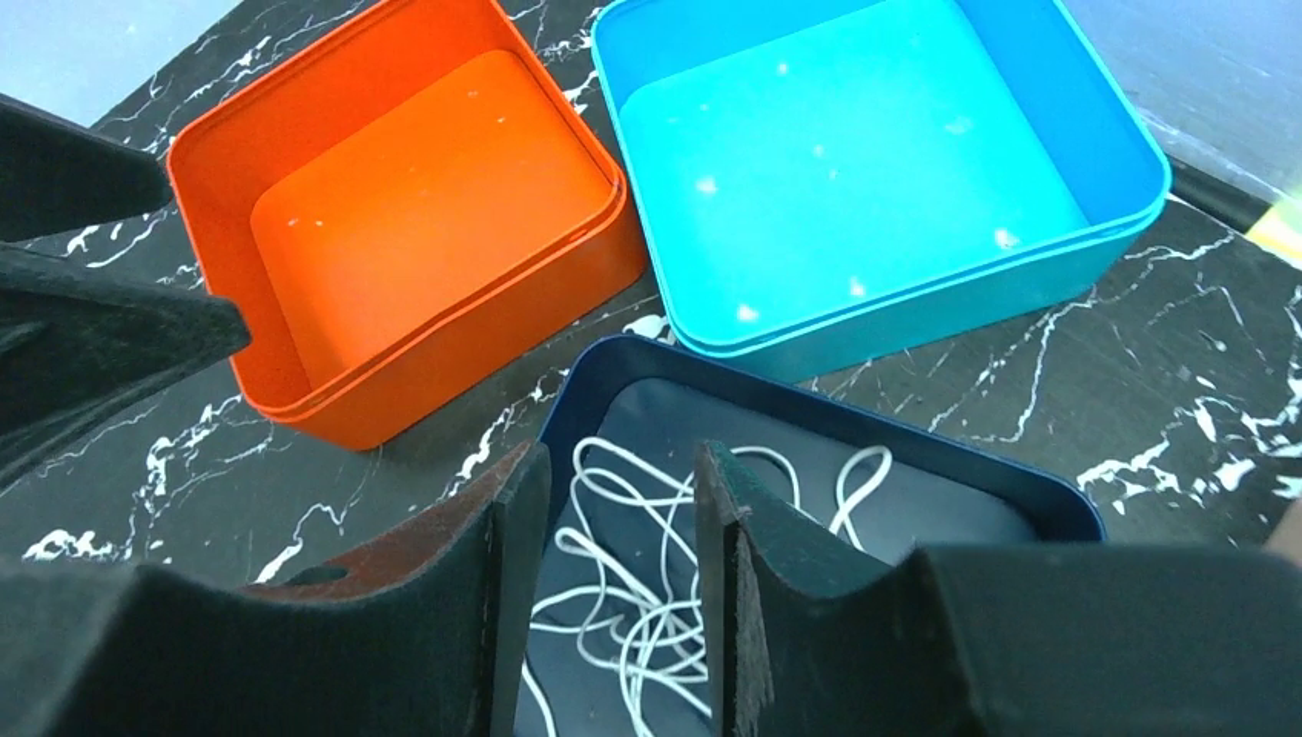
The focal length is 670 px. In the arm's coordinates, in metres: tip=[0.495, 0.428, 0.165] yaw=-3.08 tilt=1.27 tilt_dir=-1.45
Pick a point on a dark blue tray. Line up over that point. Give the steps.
Dark blue tray: pixel (653, 398)
Spot straight below the gripper: (701, 543)
Error right in the image ~ -0.017 m
Error up in the image ~ 0.063 m
Image right, in the arm's axes = (cos(yaw), sin(yaw)) = (cos(-3.08), sin(-3.08)) = (-0.998, -0.062)
Image up, in the arm's axes = (-sin(yaw), cos(yaw)) = (0.062, -0.998)
Move = error right * image right + error up * image up = -0.017 * (-0.998, -0.062) + 0.063 * (0.062, -0.998) = (0.021, -0.062) m
Goal = tip + move = (0.495, 0.428) + (0.021, -0.062) = (0.516, 0.366) m
Length of the move = sqrt(0.021**2 + (-0.062)**2) = 0.065 m
Lined up before the move (within 0.02 m)? 0.065 >= 0.02, so no
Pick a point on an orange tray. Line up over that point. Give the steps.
Orange tray: pixel (399, 183)
Spot straight below the gripper: (701, 543)
Error right in the image ~ -0.157 m
Error up in the image ~ 0.200 m
Image right, in the arm's axes = (cos(yaw), sin(yaw)) = (cos(-3.08), sin(-3.08)) = (-0.998, -0.062)
Image up, in the arm's axes = (-sin(yaw), cos(yaw)) = (0.062, -0.998)
Move = error right * image right + error up * image up = -0.157 * (-0.998, -0.062) + 0.200 * (0.062, -0.998) = (0.169, -0.190) m
Goal = tip + move = (0.495, 0.428) + (0.169, -0.190) = (0.664, 0.238) m
Length of the move = sqrt(0.169**2 + (-0.190)**2) = 0.254 m
Lined up before the move (within 0.02 m)? 0.254 >= 0.02, so no
